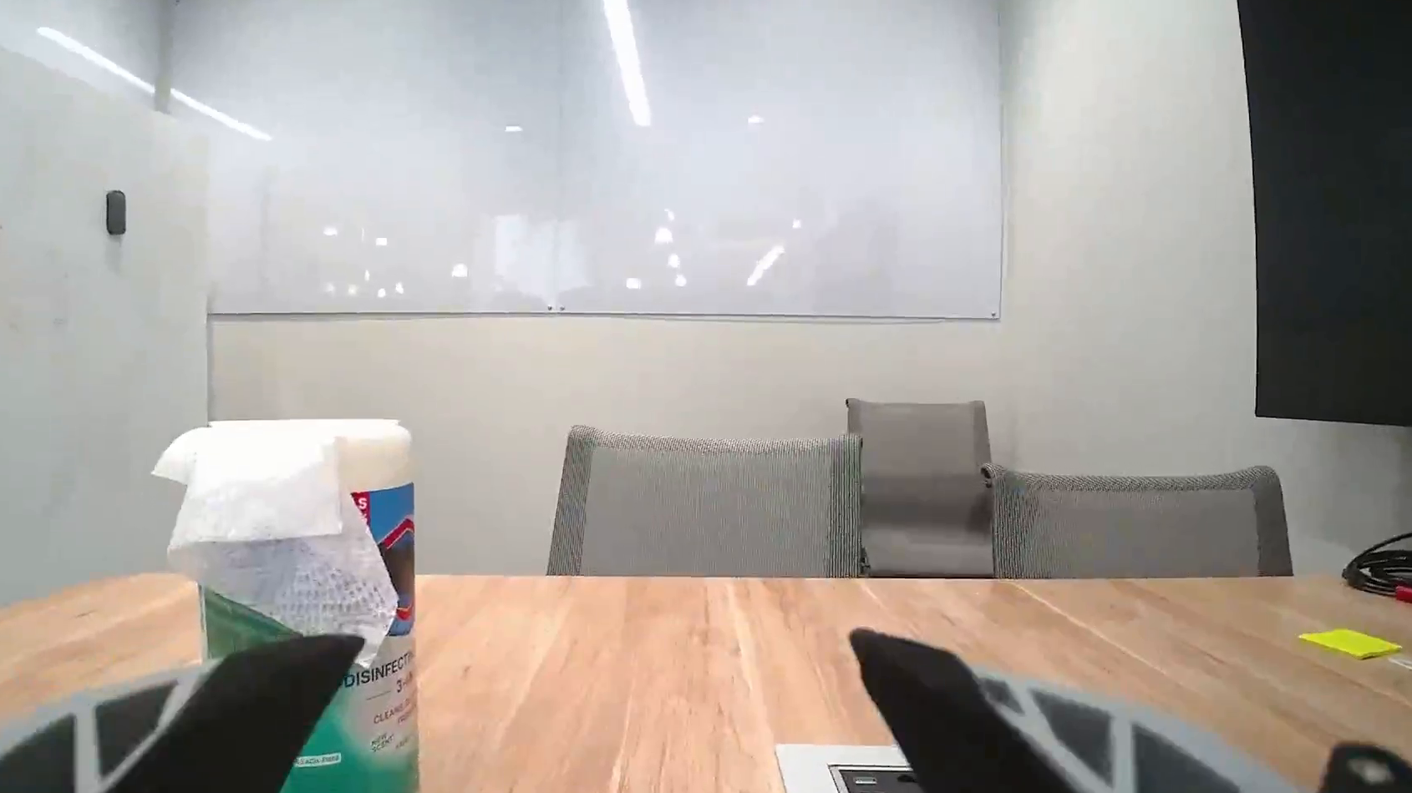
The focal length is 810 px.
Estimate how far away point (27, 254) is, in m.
1.926
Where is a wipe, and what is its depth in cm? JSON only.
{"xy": [272, 534], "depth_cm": 33.8}
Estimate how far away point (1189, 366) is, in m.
1.557
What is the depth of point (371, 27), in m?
2.807
